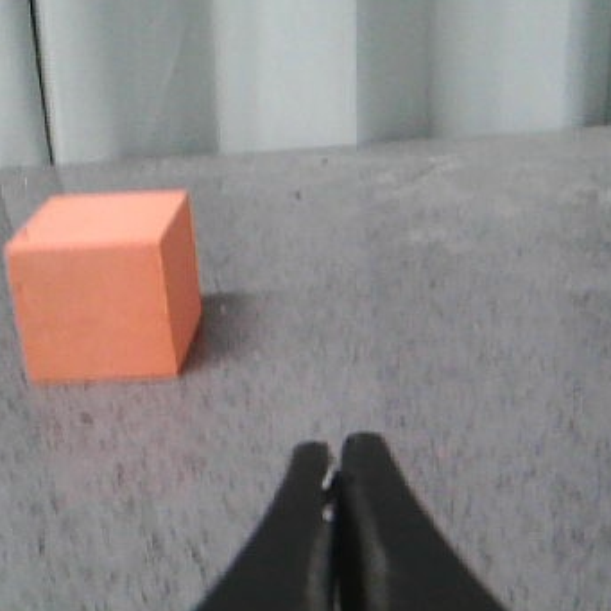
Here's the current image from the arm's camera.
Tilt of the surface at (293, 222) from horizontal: 0°
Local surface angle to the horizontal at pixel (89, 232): 2°
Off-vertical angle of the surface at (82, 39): 3°
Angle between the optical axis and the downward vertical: 64°
